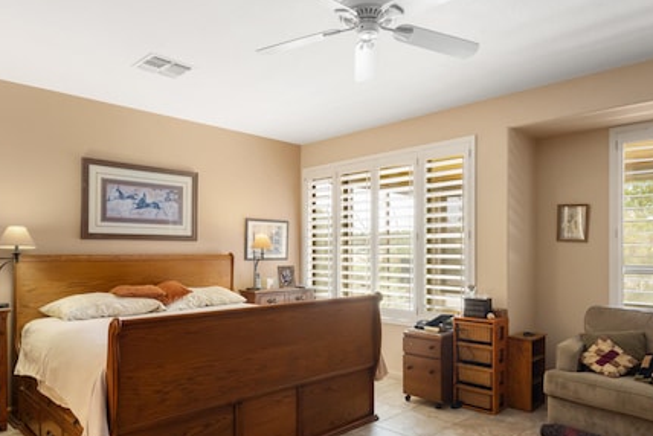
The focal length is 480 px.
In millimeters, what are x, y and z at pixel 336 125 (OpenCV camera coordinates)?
(122, -997, 5287)

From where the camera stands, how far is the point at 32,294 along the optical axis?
405cm

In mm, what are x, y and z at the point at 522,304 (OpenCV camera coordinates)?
(1793, 788, 4217)

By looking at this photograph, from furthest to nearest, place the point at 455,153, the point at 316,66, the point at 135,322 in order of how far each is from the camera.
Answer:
the point at 455,153 → the point at 316,66 → the point at 135,322

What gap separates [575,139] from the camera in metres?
4.28

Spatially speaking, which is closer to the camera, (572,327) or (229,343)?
(229,343)

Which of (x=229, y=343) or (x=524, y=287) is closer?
(x=229, y=343)

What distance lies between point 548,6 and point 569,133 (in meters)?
1.92

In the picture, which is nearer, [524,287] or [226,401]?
[226,401]

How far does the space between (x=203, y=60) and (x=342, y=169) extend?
2.38m

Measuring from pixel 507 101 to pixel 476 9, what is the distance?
1600 mm

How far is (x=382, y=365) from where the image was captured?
373cm

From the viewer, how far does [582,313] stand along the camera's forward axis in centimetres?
413

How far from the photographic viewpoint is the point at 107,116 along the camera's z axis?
182 inches

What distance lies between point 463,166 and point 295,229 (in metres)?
2.43

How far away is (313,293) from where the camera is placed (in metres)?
5.62

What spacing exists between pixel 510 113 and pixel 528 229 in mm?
1085

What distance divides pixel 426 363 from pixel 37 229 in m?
3.52

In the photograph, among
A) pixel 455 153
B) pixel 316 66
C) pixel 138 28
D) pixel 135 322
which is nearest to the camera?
pixel 135 322

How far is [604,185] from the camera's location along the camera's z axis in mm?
4058

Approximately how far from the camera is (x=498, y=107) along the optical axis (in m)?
4.23

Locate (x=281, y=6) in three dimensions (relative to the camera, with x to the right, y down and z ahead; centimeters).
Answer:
(-25, -119, 279)

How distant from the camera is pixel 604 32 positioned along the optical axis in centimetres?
298
